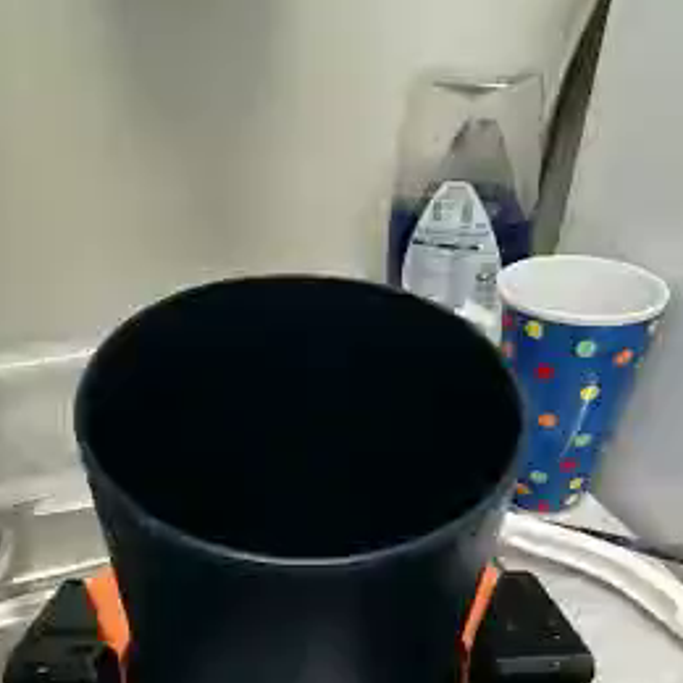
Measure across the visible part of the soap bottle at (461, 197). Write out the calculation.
Physical size: about 8.5 cm
Edge pixels: (395, 188), (533, 207)
Apparent size = sqrt((533 - 395)^2 + (207 - 188)^2) = 139 px
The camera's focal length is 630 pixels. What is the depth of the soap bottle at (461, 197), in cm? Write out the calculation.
Depth = focal length * physical size / apparent size = 630 * 8.5 / 139 = 38.5 cm
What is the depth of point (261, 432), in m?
0.16
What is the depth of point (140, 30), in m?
0.34
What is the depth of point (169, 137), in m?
0.38
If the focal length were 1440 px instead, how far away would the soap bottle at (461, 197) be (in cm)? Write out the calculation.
Depth = focal length * physical size / apparent size = 1440 * 8.5 / 139 = 88.1 cm
